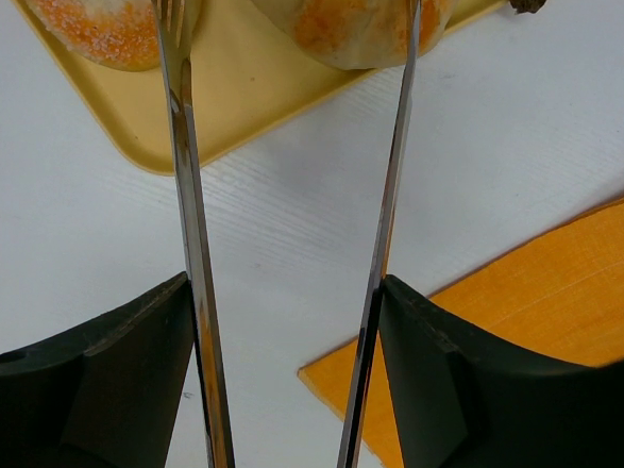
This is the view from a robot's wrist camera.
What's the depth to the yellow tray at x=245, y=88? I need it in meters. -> 0.233 m
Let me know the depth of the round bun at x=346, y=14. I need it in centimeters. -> 18.0 cm
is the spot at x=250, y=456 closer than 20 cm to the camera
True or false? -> False
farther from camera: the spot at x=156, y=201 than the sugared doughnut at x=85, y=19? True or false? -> True
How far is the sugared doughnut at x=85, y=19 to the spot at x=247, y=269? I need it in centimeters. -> 16.7 cm
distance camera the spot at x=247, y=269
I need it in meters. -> 0.282 m
